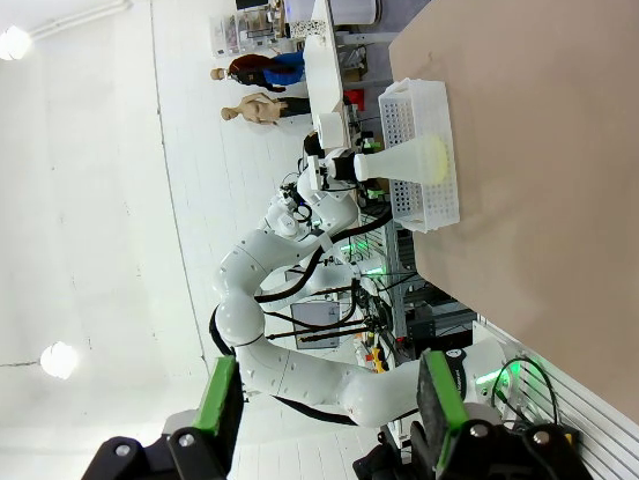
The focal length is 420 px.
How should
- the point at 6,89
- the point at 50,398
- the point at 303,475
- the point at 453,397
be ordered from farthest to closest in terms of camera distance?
1. the point at 50,398
2. the point at 6,89
3. the point at 303,475
4. the point at 453,397

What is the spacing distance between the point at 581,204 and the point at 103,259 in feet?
14.949

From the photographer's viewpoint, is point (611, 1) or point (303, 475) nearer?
point (611, 1)

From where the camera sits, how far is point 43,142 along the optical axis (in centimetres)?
384.9

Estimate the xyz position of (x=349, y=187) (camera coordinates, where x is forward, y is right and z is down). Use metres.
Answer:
(0.938, 0.068, -0.117)

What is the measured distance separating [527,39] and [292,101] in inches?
152.20

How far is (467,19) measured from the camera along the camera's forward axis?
584 mm

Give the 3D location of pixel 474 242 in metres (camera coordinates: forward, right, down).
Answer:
(0.719, 0.278, 0.002)

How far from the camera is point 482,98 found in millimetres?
601

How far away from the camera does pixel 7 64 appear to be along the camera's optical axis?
3.619m

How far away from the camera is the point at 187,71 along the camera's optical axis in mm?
4056

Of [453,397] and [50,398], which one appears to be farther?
[50,398]

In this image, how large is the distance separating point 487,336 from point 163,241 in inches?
151.67

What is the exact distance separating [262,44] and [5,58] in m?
2.973

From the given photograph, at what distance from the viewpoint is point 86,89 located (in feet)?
12.714

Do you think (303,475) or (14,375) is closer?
(303,475)

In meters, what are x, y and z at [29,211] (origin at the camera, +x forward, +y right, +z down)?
(3.892, -3.234, -0.362)

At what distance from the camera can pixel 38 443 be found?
126.34 inches

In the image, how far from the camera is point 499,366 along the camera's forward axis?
0.870m

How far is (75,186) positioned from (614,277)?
470.0cm

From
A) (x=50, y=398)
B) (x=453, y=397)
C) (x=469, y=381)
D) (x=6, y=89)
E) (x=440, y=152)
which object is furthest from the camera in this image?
(x=50, y=398)

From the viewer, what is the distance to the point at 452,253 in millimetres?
825

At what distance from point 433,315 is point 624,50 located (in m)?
2.027
